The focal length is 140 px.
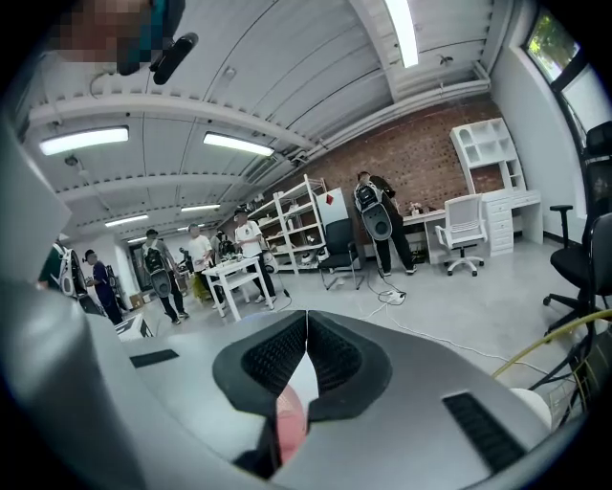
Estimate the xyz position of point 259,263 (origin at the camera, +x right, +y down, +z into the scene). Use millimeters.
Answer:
(-689, 338, 2002)

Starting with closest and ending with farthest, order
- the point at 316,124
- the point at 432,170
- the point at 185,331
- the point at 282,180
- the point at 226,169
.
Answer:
1. the point at 185,331
2. the point at 432,170
3. the point at 316,124
4. the point at 226,169
5. the point at 282,180

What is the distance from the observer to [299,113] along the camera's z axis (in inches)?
74.63

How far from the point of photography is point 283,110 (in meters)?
1.751

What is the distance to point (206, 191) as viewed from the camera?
3.489m

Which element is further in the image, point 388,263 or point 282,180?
point 282,180

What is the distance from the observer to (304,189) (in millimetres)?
2914

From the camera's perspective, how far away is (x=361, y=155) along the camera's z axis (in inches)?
94.90

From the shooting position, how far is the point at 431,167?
5.803 feet

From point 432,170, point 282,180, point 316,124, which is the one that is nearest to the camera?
point 432,170

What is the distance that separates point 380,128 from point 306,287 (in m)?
3.109

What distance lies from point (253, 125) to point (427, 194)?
9.541ft

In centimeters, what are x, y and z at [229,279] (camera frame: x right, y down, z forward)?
(-102.7, 52.7, 174.5)

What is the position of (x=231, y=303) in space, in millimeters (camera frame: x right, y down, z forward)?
(-849, 715, 1439)

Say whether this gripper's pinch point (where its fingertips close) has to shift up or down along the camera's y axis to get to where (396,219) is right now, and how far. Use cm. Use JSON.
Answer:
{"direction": "up", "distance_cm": 30.5}

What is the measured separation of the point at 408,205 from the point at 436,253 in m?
0.920

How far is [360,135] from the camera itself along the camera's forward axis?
7.628 ft

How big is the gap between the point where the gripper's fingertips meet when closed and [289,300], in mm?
2079

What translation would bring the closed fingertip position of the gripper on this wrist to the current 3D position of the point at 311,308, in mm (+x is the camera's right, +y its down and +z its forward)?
(50, 774, 1541)

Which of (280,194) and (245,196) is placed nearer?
(280,194)

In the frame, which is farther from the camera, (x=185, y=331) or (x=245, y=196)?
(x=245, y=196)

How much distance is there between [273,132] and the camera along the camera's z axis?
2011 mm

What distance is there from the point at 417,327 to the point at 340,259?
3.780 ft

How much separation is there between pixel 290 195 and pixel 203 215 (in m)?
3.769

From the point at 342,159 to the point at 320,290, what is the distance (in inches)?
97.96

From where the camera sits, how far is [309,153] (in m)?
2.611

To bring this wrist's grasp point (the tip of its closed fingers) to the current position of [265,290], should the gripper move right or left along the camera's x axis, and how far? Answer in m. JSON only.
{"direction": "left", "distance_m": 0.555}
